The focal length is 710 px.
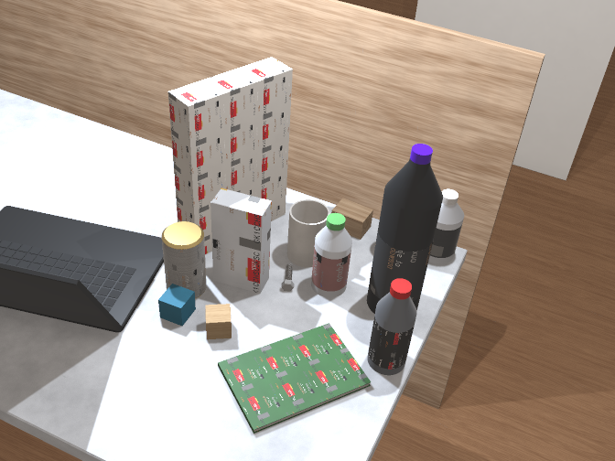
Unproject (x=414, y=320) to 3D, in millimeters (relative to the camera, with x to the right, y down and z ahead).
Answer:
(154, 131, 1025)

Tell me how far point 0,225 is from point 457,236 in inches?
31.94

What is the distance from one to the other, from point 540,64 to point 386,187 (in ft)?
1.709

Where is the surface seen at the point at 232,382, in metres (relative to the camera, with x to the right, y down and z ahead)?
(-0.109, 0.224, 1.048)

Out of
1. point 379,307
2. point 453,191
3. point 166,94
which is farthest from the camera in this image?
point 166,94

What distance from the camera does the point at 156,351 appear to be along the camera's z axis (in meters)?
1.096

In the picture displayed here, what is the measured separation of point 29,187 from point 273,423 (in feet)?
2.332

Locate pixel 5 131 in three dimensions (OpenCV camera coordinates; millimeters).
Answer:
(-641, -210, 1527)

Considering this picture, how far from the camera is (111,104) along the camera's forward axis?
195.4 cm

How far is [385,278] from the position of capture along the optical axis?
1121 mm

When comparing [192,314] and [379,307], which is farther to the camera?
[192,314]

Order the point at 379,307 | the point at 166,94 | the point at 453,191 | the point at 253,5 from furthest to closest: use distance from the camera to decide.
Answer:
1. the point at 166,94
2. the point at 253,5
3. the point at 453,191
4. the point at 379,307

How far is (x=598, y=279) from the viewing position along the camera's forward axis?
2550mm

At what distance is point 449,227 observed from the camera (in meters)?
1.231

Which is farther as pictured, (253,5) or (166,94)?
(166,94)

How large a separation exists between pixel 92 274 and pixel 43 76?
1.030m

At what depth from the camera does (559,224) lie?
9.131ft

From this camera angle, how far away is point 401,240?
1.061 m

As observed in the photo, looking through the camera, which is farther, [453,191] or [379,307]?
[453,191]

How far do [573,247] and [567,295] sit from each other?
0.923ft

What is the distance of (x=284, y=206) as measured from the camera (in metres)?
1.353

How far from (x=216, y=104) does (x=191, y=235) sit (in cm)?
20.7

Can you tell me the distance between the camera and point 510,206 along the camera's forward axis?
9.367ft
